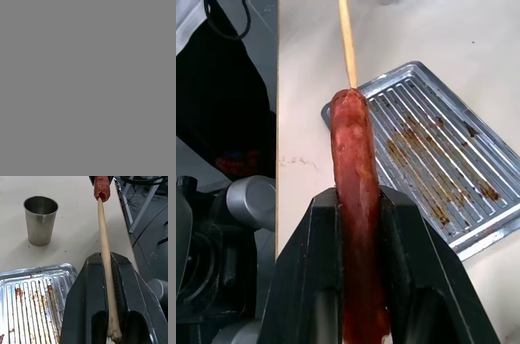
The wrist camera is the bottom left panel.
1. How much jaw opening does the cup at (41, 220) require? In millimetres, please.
51 mm
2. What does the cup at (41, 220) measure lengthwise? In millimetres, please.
98 mm
